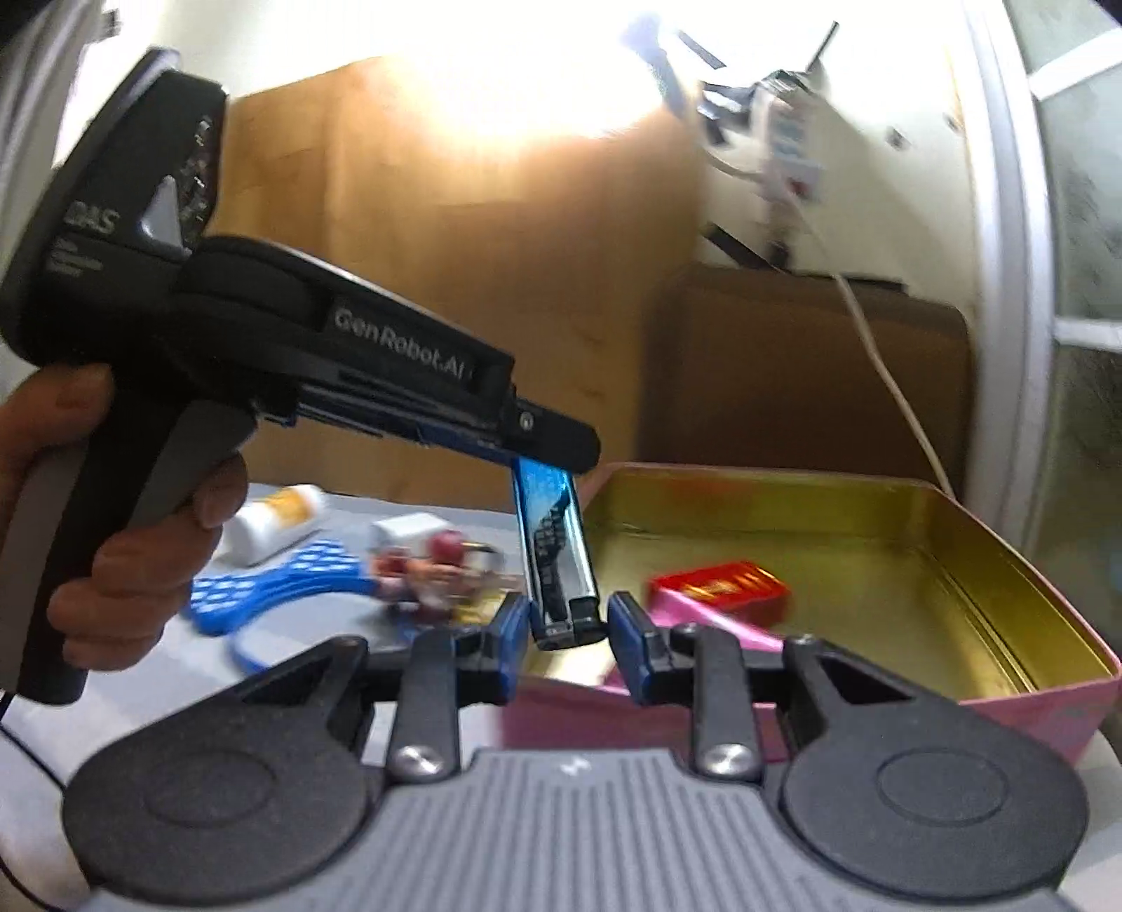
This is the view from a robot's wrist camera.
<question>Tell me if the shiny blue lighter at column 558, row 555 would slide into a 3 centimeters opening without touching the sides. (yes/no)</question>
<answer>Yes</answer>
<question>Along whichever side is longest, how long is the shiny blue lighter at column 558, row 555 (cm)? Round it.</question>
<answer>5 centimeters</answer>
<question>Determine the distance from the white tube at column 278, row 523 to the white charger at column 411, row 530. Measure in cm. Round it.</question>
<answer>13 centimeters</answer>
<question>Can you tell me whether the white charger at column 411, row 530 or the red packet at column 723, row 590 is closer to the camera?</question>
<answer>The red packet</answer>
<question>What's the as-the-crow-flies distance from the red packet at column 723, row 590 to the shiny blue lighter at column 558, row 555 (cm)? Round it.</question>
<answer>21 centimeters</answer>
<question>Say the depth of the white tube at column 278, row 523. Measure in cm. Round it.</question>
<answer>40 centimeters</answer>
